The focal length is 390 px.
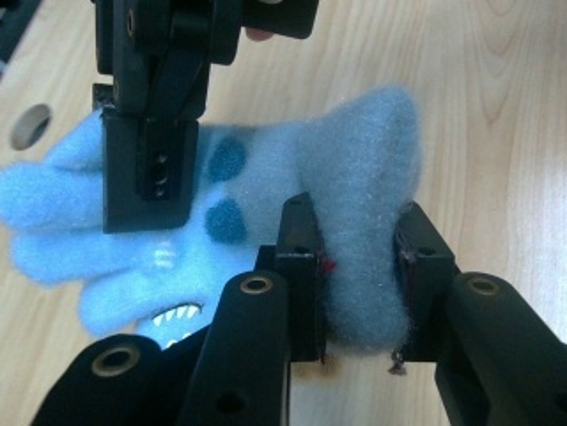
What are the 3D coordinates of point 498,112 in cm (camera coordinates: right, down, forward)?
(11.8, -5.5, 20.2)

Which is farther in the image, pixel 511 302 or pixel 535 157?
pixel 535 157

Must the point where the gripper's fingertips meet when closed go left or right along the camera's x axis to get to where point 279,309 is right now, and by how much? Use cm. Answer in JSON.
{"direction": "left", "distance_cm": 1.9}

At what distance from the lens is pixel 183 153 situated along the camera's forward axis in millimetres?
108

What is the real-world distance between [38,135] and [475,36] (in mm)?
367

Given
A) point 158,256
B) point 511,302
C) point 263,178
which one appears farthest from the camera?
point 158,256

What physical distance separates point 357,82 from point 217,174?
0.167 meters

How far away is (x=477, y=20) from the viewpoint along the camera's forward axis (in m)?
0.227

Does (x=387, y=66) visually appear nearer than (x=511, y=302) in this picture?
No

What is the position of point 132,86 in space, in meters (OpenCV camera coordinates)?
(-0.034, -0.029, 0.090)

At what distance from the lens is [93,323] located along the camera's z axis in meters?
0.131

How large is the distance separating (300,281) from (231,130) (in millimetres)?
65

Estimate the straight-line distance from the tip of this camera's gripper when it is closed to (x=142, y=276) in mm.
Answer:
67

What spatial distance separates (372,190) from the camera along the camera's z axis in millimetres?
83

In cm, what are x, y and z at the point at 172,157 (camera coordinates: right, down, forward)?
(-3.1, -1.6, 11.0)

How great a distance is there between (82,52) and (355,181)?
0.394 metres

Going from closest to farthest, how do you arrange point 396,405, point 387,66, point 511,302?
point 511,302 < point 396,405 < point 387,66

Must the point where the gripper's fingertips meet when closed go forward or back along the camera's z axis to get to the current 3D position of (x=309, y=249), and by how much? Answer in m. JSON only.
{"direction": "back", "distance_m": 0.039}

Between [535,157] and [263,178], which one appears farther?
[535,157]

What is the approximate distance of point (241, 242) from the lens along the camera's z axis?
0.336 feet

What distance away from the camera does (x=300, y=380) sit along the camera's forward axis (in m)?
0.194

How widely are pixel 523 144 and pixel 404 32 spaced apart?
0.354 feet

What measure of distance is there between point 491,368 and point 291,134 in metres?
0.078

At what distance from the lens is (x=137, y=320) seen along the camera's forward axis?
131 millimetres

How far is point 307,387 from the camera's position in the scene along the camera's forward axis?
192 mm

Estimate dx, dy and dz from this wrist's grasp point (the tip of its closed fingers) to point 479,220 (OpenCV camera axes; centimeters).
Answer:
(8.1, -0.4, 7.5)

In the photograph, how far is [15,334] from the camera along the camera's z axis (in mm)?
285
